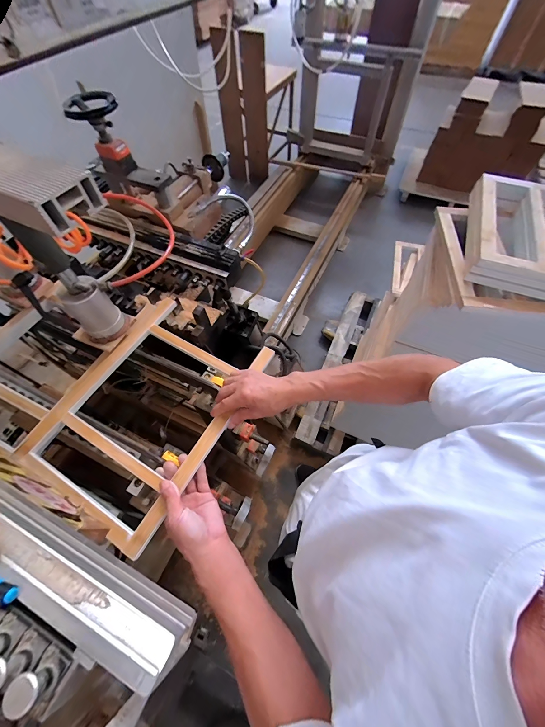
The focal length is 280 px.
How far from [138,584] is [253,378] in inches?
11.68

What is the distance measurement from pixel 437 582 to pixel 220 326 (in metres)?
0.648

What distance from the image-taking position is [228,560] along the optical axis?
388 millimetres

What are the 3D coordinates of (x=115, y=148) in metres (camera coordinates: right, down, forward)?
(-0.392, -0.535, 0.687)

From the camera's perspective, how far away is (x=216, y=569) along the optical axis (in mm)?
377

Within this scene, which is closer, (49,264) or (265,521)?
(49,264)

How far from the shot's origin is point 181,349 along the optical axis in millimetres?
564

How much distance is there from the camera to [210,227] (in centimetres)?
87.7

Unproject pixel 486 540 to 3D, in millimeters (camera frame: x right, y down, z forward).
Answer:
(133, 110, 171)

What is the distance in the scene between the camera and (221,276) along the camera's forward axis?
0.702 metres

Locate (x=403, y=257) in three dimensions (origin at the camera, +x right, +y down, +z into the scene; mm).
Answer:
(522, -420, 1096)

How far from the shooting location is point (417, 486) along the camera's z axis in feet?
0.819

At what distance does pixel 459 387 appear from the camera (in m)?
0.338

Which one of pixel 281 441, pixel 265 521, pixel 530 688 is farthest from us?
pixel 281 441

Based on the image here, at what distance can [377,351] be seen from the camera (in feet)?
2.963

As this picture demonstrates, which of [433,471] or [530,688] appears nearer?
[530,688]

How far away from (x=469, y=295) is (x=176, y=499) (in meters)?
0.579

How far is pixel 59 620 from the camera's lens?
204 millimetres

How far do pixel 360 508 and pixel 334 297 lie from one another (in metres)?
2.196

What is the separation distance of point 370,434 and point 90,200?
1.424 m

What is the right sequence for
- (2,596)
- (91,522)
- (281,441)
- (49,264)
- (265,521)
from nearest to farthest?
(2,596)
(91,522)
(49,264)
(265,521)
(281,441)

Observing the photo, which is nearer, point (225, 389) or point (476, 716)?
point (476, 716)

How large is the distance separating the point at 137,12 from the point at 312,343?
1.529 m
